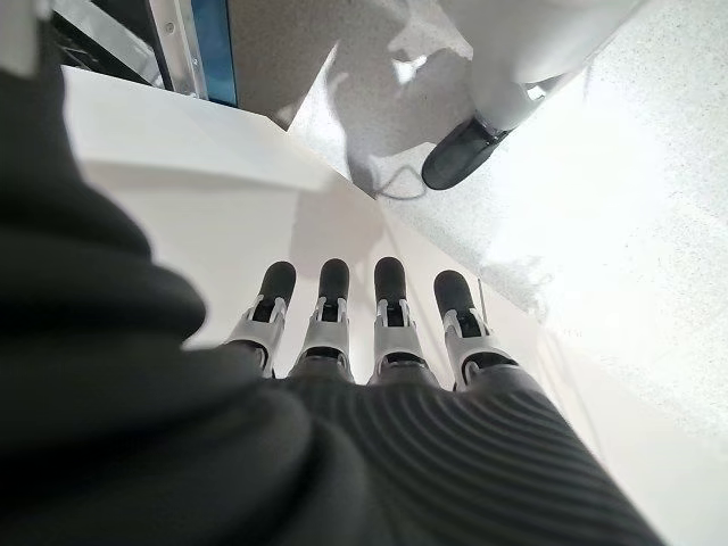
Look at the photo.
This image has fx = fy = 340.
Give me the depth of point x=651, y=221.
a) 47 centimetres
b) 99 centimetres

a)

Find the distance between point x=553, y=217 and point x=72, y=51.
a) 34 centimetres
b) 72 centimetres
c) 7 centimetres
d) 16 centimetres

b)

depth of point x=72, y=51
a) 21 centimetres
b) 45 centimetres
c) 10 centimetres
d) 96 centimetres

b)

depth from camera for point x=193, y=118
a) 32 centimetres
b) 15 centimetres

a)

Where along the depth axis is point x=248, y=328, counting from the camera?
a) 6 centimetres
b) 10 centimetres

b)

